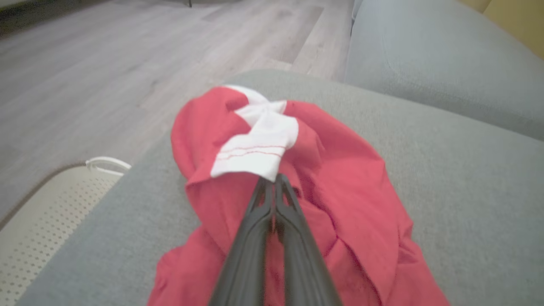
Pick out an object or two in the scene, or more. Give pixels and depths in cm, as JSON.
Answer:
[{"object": "pale perforated seat", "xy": [50, 203], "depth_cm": 40.9}]

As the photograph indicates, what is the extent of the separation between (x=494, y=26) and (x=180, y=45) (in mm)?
1403

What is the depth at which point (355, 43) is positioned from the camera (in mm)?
806

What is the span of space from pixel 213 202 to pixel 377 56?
557mm

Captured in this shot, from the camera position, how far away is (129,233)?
0.154 metres

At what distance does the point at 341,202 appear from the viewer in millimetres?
130

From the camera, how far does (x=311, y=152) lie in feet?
0.445

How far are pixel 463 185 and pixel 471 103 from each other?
0.320m

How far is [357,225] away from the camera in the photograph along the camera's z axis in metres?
0.119

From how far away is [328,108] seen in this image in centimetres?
25.6

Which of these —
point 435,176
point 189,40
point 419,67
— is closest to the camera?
point 435,176

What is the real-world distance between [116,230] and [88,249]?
22 millimetres

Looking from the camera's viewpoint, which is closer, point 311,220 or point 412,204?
point 311,220

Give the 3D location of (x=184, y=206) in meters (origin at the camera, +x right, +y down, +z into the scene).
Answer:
(-0.070, 0.035, 0.166)

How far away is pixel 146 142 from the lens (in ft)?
2.182

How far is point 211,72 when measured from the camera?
958 millimetres

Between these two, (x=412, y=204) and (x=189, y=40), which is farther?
(x=189, y=40)

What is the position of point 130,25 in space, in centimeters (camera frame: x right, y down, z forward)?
(-85.1, -83.0, 121.1)
